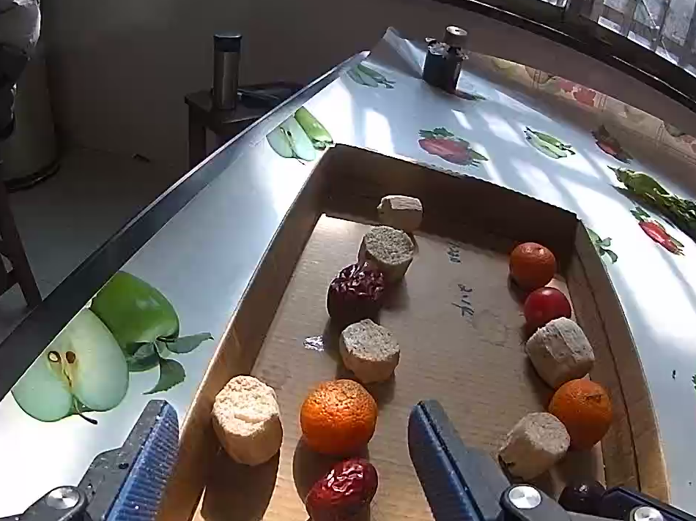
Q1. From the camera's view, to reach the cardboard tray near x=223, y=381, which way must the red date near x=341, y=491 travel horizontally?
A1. left

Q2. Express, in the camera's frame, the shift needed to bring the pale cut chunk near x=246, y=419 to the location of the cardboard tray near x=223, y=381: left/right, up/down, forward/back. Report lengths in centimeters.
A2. left by 1.1 cm, up by 1.0 cm, forward by 1.9 cm

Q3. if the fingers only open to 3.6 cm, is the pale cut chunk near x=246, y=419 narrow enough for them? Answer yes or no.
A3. yes

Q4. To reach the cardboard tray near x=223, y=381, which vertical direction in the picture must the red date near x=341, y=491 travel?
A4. up

